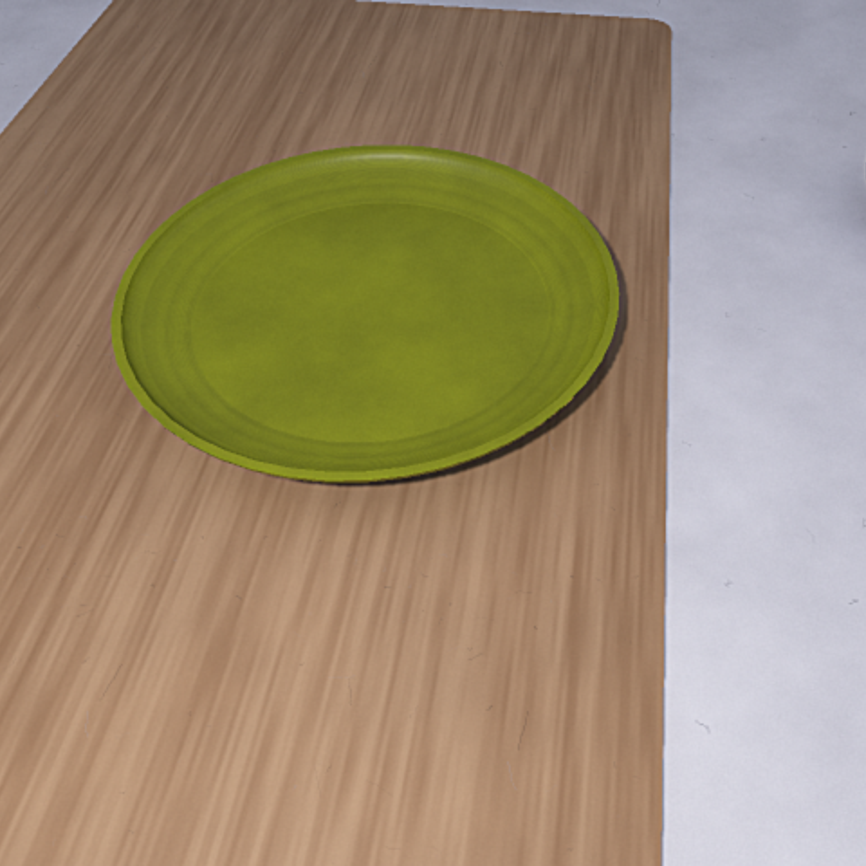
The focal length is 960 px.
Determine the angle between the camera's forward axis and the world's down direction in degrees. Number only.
41
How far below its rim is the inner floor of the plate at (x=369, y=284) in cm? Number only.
1.6
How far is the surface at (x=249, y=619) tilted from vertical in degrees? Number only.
90
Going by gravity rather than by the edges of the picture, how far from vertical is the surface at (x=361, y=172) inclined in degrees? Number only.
63
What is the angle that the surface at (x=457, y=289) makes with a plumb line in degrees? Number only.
90
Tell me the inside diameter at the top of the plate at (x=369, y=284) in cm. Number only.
23.4
